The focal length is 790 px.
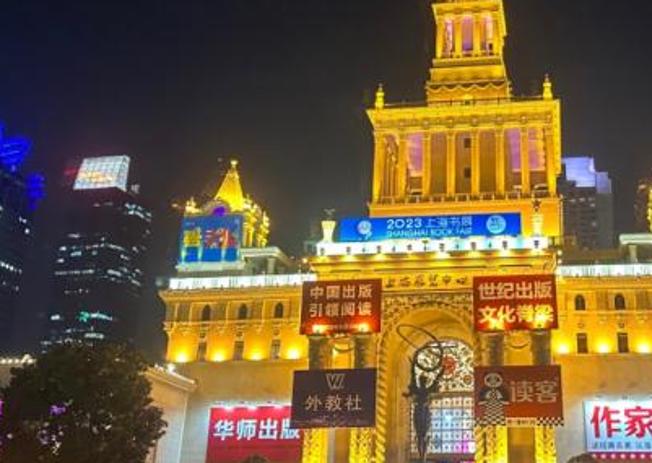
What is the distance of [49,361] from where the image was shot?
1504 inches

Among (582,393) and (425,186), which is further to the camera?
(425,186)

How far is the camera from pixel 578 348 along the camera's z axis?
186 ft

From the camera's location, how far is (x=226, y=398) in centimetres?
5735

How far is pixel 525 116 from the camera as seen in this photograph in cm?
6350

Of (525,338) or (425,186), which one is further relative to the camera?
(425,186)

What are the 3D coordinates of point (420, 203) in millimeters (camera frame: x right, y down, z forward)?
(7642, -2196, 63441)

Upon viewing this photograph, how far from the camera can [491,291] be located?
48710mm

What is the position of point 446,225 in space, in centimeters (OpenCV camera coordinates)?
(812, -41, 5281)

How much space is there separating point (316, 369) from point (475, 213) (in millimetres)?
16083

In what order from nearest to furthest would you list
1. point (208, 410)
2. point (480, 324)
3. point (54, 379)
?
point (54, 379)
point (480, 324)
point (208, 410)

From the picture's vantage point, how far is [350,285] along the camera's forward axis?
1999 inches

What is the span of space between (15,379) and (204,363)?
21538 mm

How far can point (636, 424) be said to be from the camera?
161 feet

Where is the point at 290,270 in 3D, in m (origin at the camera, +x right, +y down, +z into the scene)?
(-2.92, 3.38, 70.75)

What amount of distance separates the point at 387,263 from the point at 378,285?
2.85 m

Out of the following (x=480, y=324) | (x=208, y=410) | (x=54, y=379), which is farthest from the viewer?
(x=208, y=410)

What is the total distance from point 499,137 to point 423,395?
108 ft

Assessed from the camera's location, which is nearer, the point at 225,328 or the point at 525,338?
the point at 525,338

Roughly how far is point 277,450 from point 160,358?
28.1 m

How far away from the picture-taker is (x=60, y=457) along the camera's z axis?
3590cm

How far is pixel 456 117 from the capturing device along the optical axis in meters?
65.1

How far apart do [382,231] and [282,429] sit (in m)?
14.9
